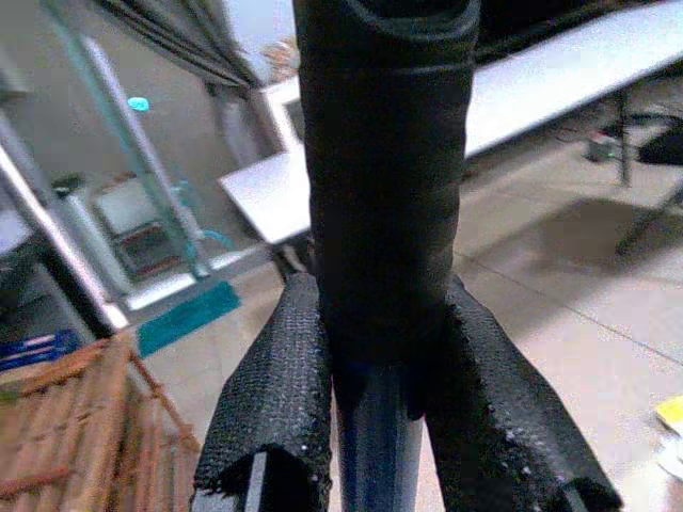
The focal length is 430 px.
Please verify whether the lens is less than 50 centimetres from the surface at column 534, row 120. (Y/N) N
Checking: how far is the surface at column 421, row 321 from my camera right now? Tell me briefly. Depth: 6.8 centimetres.
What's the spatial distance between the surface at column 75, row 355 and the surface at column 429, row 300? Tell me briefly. Looks like 125.6 centimetres.
